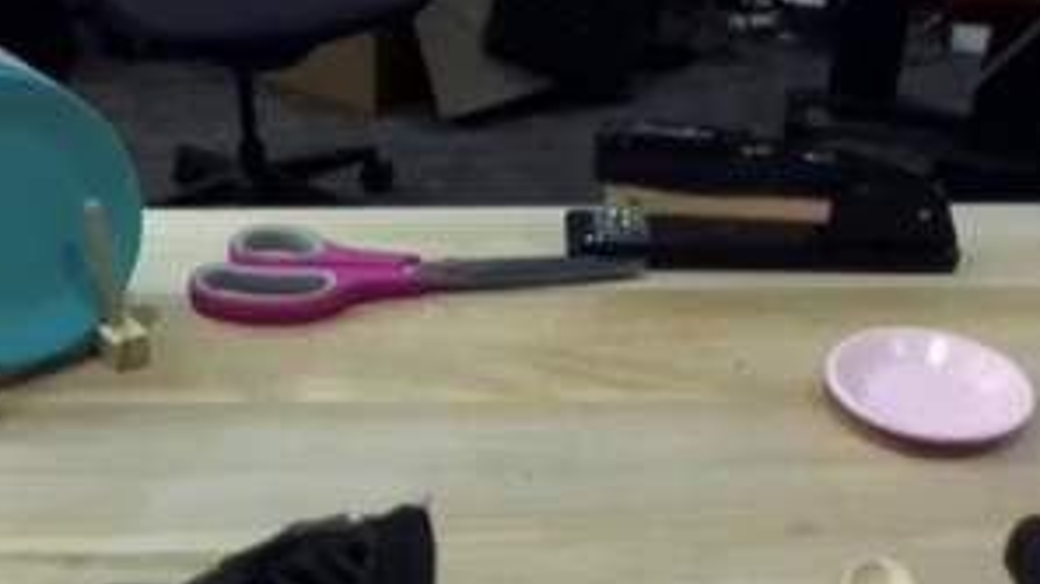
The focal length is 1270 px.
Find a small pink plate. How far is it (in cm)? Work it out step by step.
Pixel: (926, 386)
Opposite edges: (827, 360), (1031, 410)
Span in pixels = sqrt((1031 - 827)^2 + (410 - 360)^2) = 210 px
Real span ≈ 7.9 cm
Distance from the camera = focal length * real span / span in pixels = 1270 * 7.9 / 210 = 47.8 cm
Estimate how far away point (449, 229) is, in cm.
63.8
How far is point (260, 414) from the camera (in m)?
0.510
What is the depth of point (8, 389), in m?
0.525
